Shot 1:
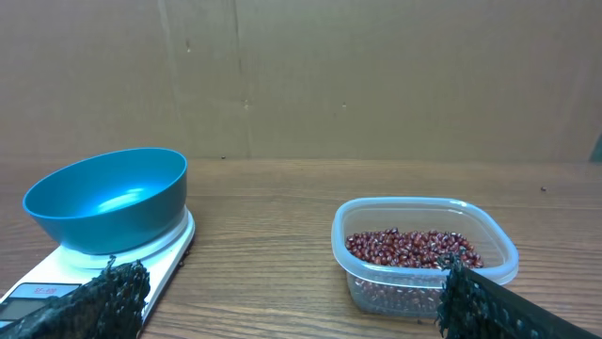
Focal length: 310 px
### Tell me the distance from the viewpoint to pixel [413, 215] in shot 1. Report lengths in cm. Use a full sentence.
Pixel [413, 215] in shot 1 sits 34.2 cm from the camera.

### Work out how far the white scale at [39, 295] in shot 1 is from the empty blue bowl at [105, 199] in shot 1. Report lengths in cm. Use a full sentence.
The estimated distance from the empty blue bowl at [105, 199] in shot 1 to the white scale at [39, 295] in shot 1 is 13.6 cm.

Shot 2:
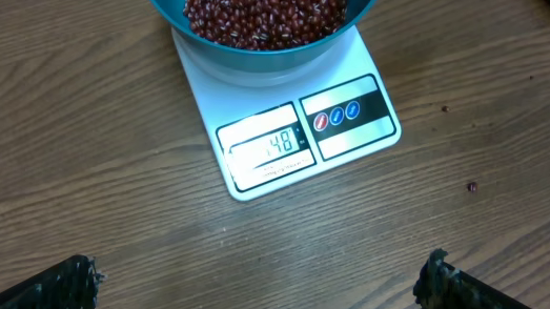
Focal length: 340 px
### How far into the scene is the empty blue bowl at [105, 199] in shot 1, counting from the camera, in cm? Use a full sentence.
The empty blue bowl at [105, 199] in shot 1 sits 40.9 cm from the camera.

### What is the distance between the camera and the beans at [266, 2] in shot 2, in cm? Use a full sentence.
Looking through the camera, the beans at [266, 2] in shot 2 is about 26.0 cm away.

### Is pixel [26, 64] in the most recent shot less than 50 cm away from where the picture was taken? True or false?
True

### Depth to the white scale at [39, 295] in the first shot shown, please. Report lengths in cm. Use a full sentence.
The camera's distance to the white scale at [39, 295] in the first shot shown comes out to 30.3 cm.

